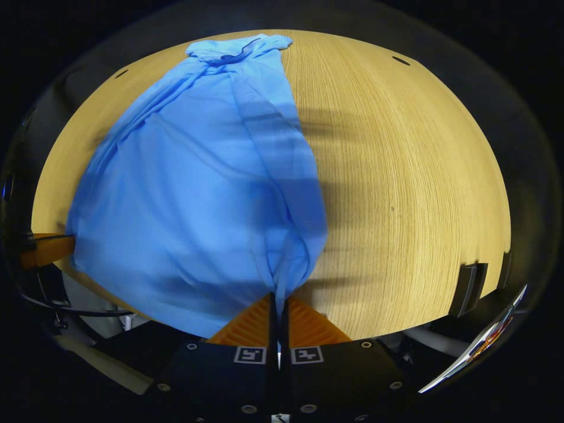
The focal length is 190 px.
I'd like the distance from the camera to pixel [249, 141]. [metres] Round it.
Looking through the camera, pixel [249, 141] is about 0.15 m away.
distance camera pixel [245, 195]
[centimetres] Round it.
From the viewpoint of this photo, pixel [245, 195] is 14 cm away.
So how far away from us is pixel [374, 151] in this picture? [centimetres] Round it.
Pixel [374, 151] appears at a camera distance of 16 cm.
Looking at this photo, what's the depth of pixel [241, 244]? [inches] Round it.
Pixel [241, 244] appears at a camera distance of 5 in.
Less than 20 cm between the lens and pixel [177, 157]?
Yes
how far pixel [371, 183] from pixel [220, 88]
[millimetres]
The actual distance between pixel [371, 183] and pixel [220, 88] is close to 202 mm.
